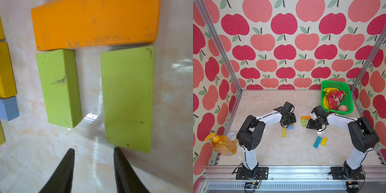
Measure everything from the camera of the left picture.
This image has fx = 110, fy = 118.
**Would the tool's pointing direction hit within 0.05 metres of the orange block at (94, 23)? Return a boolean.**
False

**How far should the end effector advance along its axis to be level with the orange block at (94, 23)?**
Around 13 millimetres to go.

